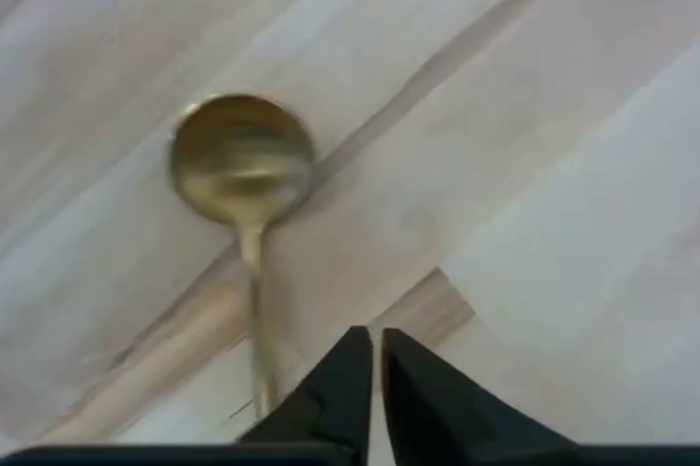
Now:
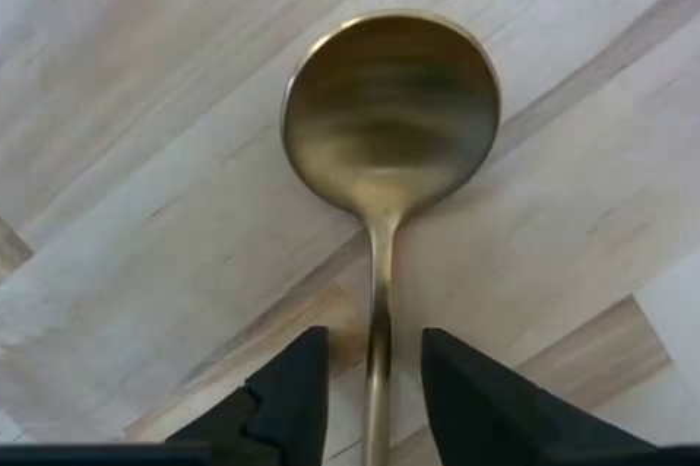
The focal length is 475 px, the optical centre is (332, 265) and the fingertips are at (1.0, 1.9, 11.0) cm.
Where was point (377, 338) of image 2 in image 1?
[256, 314]
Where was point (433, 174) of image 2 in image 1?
[282, 193]
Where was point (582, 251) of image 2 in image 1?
[398, 240]
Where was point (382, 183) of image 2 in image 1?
[246, 202]
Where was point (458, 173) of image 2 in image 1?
[298, 190]
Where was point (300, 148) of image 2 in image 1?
[185, 182]
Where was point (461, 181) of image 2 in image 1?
[301, 198]
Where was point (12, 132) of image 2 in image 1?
out of view
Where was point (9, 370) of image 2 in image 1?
out of view
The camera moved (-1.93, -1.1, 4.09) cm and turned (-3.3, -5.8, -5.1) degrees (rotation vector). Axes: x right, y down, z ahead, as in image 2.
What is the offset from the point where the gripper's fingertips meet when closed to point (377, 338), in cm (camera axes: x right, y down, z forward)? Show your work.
Same point in image 1: (256, 314)
Lens distortion: small
With the camera's turn undone = (256, 314) rotated by (3.3, 5.8, 5.1) degrees = (302, 281)
Disparity in x = 302 - 377 = -75 px
Pixels from centre = 302 - 332 = -30 px
Depth = (focal length * move right - pixels from centre * move ahead) / disparity = (475 * (-1.93) - (-30) * 4.09) / (-75) = (-916.75 - (-122.7)) / (-75) = -794.05 / (-75) = 10.6 cm
Right of the camera = (x - centre x) * depth / focal length = (377 - 332) * 10.6 / 475 = 1.0 cm
Down from the camera = (y - centre y) * depth / focal length = (338 - 265) * 10.6 / 475 = 1.6 cm
From the fingertips = (right, down, depth) - fingertips = (1.0, 1.6, 10.6) - (1.0, 1.9, 11.0) = (0.0, -0.3, -0.4) cm
Between the fingers? yes
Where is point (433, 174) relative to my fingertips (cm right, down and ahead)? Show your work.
Same point in image 1: (282, 193)
Lens distortion: small
With the camera's turn undone = (282, 193) rotated by (3.3, 5.8, 5.1) degrees = (338, 163)
Disparity in x = 338 - 433 = -95 px
Pixels from centre = 338 - 332 = 6 px
Depth = (focal length * move right - pixels from centre * move ahead) / disparity = (475 * (-1.93) - 6 * 4.09) / (-95) = (-916.75 - 24.54) / (-95) = -941.29 / (-95) = 9.9 cm
Right of the camera = (x - centre x) * depth / focal length = (433 - 332) * 9.9 / 475 = 2.1 cm
Down from the camera = (y - centre y) * depth / focal length = (174 - 265) * 9.9 / 475 = -1.9 cm
From the fingertips = (right, down, depth) - fingertips = (2.1, -1.9, 9.9) - (1.0, 1.9, 11.0) = (1.1, -3.8, -1.1) cm
Between the fingers? no
